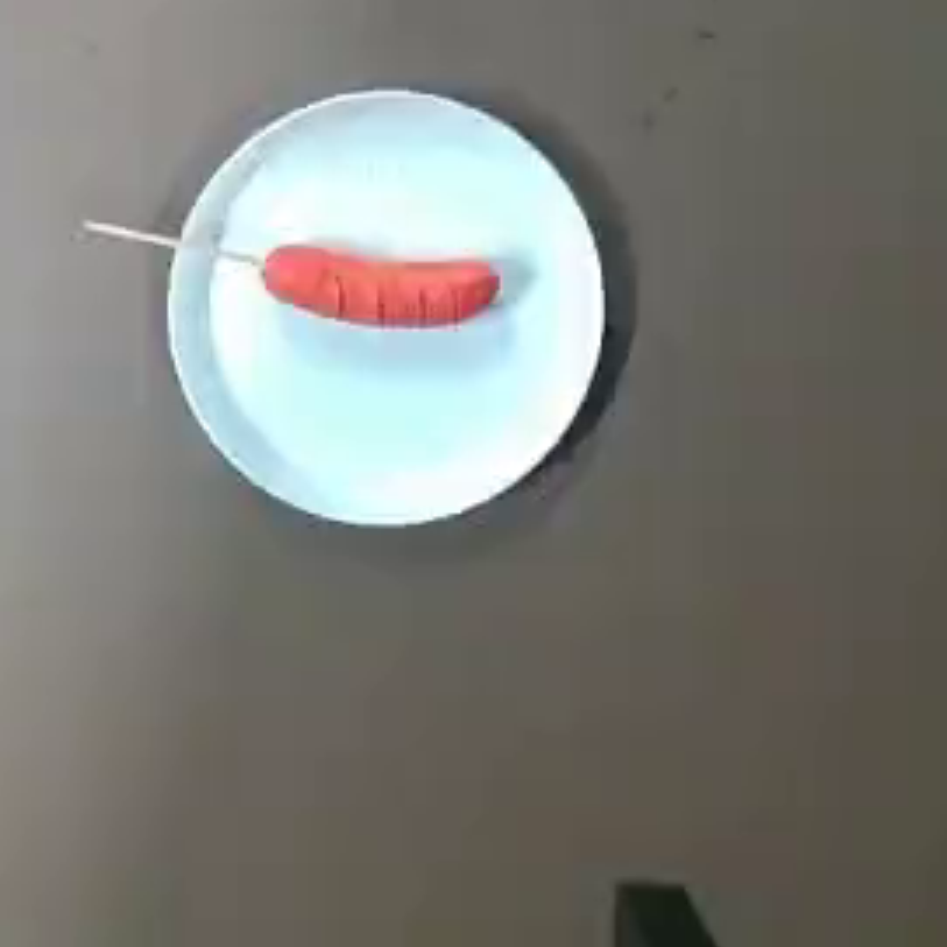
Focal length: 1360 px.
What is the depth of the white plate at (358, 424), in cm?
58.2
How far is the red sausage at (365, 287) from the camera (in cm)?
56.1
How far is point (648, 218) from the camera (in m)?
0.579
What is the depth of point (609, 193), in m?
0.578
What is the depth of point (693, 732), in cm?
61.6
